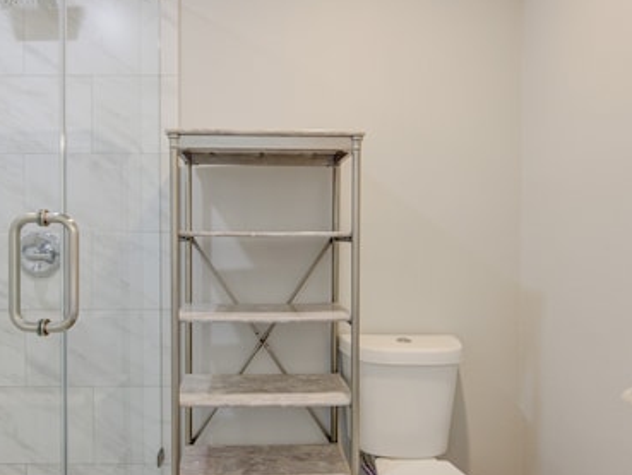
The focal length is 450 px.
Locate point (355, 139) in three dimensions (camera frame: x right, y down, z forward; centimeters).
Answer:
(11, -29, 139)

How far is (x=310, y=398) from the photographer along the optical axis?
139 cm

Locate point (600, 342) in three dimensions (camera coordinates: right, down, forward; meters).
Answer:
(0.83, 0.31, 1.45)

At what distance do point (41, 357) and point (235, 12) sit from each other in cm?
140

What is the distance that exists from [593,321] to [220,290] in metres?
1.22

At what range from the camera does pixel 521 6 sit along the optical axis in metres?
1.85

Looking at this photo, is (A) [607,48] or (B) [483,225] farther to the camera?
(B) [483,225]

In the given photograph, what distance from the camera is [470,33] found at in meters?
1.83

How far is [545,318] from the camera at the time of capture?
1.71 meters

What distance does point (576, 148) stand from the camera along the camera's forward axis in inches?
61.5

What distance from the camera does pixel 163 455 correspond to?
165 centimetres

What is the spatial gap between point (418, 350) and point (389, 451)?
36cm

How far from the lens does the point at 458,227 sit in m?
1.82

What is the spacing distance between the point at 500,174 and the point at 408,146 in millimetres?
375

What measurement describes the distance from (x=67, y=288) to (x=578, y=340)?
1566 mm

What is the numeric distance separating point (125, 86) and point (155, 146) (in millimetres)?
228

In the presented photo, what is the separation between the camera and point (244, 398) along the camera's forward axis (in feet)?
4.42

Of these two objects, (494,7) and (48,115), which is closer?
(48,115)

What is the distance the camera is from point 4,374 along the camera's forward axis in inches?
55.5

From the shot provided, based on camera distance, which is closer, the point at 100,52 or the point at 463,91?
the point at 100,52

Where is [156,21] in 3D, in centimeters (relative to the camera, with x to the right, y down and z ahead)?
(-60, -80, 165)
